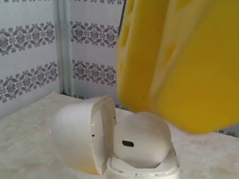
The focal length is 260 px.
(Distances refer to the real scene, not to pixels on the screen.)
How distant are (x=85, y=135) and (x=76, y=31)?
85.7cm

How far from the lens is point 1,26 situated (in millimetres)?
725

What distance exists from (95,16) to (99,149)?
808mm

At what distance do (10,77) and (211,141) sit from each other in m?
0.588

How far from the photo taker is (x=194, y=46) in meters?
0.046

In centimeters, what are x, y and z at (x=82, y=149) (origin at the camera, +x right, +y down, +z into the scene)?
(-1.1, 1.8, 8.0)

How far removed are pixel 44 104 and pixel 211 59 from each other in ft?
2.748

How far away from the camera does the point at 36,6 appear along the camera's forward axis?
32.10 inches

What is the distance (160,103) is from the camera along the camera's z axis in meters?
0.056

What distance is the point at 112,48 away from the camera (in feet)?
2.813

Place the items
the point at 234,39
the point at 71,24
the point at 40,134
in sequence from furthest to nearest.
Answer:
the point at 71,24 → the point at 40,134 → the point at 234,39

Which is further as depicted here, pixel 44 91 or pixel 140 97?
pixel 44 91

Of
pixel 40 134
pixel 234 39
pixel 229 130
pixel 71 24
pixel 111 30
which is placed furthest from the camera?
pixel 71 24

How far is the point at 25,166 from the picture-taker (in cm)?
56.0

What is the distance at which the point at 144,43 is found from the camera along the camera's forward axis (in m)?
0.091

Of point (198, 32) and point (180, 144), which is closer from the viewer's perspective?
point (198, 32)

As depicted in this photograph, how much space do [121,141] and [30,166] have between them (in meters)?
0.543

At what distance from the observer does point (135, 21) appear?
9.1cm

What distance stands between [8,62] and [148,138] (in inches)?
30.22

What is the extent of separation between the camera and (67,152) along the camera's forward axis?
3.25 inches

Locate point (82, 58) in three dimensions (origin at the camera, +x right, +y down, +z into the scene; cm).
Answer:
(-12.6, -10.8, 92.5)

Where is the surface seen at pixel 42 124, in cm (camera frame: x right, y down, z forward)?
(-20.9, 9.6, 72.9)
